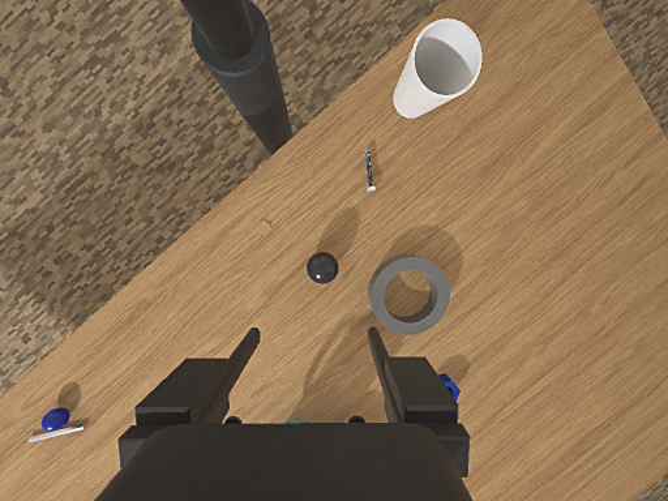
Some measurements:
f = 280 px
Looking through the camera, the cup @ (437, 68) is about 33.0 cm away.
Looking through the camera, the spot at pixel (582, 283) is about 42.9 cm away.
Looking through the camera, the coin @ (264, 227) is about 37.5 cm away.
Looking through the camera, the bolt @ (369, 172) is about 36.9 cm away.
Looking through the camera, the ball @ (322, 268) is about 34.8 cm away.
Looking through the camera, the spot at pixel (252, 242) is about 37.8 cm away.
